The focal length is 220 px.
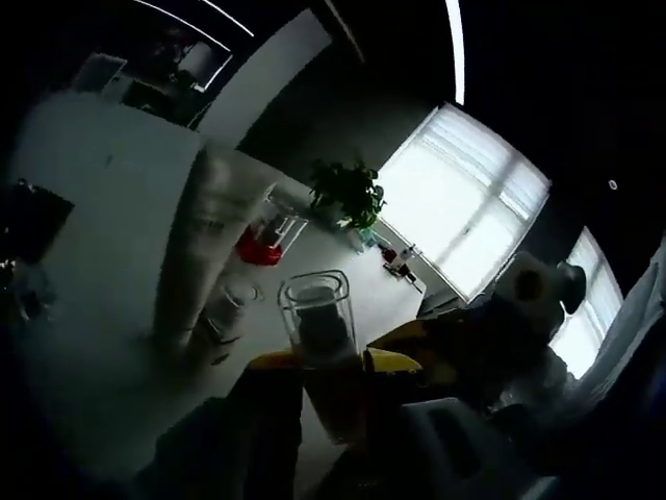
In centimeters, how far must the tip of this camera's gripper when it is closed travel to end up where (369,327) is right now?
37.9

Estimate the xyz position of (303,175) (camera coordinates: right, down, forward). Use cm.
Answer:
(-45.3, -101.0, 284.2)

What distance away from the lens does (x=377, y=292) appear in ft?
2.35

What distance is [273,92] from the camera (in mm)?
2284

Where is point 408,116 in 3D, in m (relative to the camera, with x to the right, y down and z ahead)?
(0.923, -1.720, 2.340)

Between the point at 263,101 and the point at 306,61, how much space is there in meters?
0.84

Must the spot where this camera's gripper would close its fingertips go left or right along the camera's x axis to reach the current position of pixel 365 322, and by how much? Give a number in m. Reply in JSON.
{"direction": "right", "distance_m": 0.069}

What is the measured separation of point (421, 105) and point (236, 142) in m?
2.54

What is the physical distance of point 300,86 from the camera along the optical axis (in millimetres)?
2839

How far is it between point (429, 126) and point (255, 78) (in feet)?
7.51

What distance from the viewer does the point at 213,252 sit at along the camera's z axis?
12.6 cm

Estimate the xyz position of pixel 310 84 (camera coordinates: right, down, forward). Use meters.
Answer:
(-0.432, -2.728, 2.866)

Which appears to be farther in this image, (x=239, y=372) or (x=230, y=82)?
(x=230, y=82)

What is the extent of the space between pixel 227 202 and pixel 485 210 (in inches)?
101.65

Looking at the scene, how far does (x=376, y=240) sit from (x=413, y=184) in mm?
1163

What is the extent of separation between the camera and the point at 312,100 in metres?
2.86

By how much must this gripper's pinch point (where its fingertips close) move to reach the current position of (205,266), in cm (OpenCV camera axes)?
(-8.4, -4.0, 0.1)

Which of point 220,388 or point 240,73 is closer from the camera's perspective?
point 220,388

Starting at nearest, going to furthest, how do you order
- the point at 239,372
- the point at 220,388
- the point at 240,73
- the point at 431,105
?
the point at 220,388 < the point at 239,372 < the point at 240,73 < the point at 431,105

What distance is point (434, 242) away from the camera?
2.24 metres

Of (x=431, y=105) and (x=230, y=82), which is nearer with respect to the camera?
(x=230, y=82)

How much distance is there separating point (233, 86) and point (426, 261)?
304.5cm

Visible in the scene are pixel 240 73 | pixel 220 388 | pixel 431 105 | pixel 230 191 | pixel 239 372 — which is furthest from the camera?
pixel 431 105

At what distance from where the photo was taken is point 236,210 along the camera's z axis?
0.12 m

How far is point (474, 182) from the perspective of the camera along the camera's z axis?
2.07 metres

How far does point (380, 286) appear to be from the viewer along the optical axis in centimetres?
79.0

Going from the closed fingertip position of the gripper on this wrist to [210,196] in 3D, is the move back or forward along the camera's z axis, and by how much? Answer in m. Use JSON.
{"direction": "back", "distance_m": 0.022}
